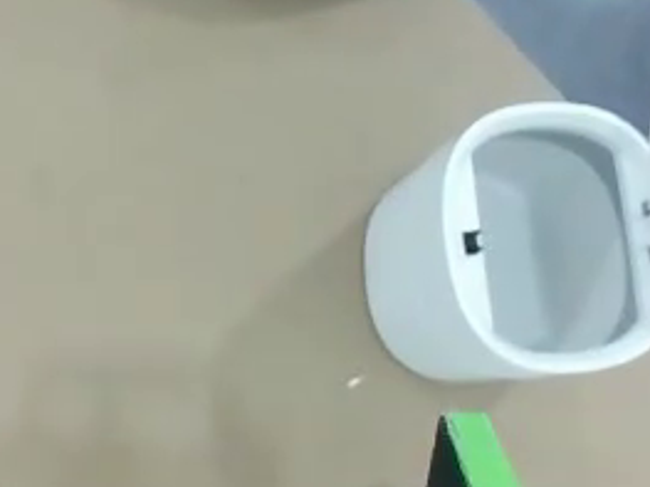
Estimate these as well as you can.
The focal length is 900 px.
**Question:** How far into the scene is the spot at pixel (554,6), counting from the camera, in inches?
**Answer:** It's about 66.3 in away.

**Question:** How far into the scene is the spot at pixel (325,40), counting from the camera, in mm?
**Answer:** I'd estimate 565 mm.

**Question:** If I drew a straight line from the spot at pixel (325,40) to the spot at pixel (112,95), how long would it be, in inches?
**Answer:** 5.5 in or so.

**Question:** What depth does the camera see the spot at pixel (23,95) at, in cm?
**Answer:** Looks like 51.3 cm.

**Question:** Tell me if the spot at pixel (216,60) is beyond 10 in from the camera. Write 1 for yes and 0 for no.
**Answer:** 1

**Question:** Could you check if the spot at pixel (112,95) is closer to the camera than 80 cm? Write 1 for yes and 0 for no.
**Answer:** 1

